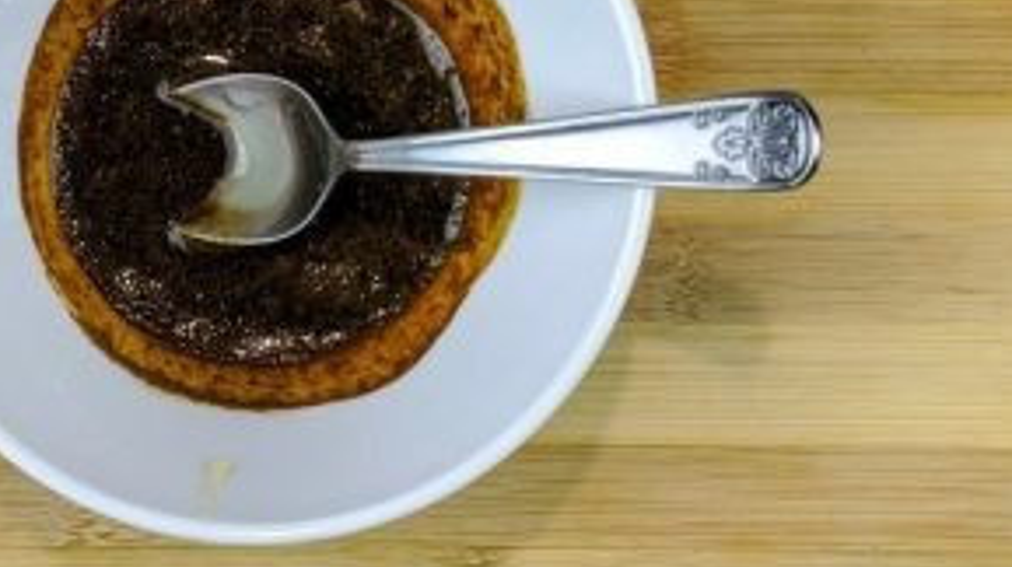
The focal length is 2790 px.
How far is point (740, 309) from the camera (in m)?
0.53
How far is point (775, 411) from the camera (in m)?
0.53
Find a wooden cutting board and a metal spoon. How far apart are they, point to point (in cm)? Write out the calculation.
Wooden cutting board: pixel (632, 505), depth ≈ 53.1 cm
Metal spoon: pixel (576, 145), depth ≈ 47.4 cm
Offset across the image ≈ 7.0 cm
Depth offset = 53.1 - 47.4 = 5.7 cm
Straight-line distance = √(offset across the image² + depth offset²) = √(7.0² + 5.7²) = 9.0 cm
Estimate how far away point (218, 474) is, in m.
0.50
